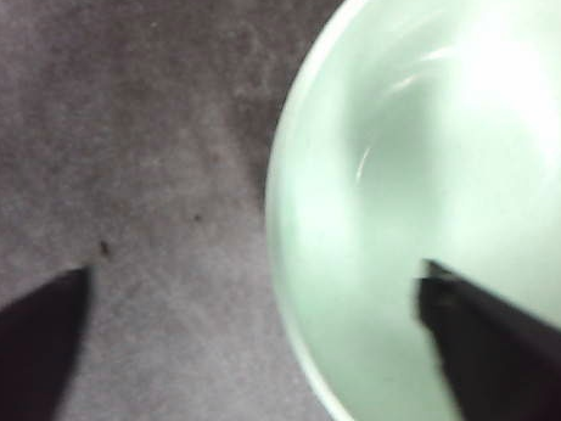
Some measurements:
Could you work out how far sideways the hand must move to line up with the green bowl at x=456, y=130 (inches)? Answer in JSON. Count right as positive.
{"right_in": 3}

